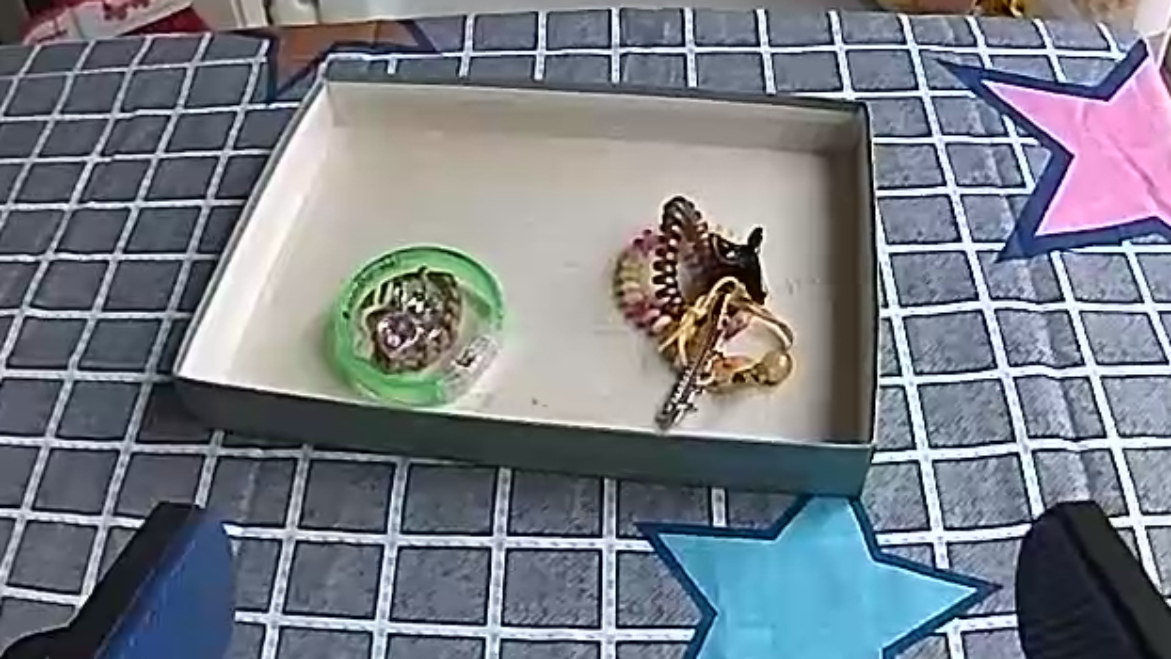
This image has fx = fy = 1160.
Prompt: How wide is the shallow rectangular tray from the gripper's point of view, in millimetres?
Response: 303

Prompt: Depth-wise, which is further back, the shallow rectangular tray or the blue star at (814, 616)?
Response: shallow rectangular tray

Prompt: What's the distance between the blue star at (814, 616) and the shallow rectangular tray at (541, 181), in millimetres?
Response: 264

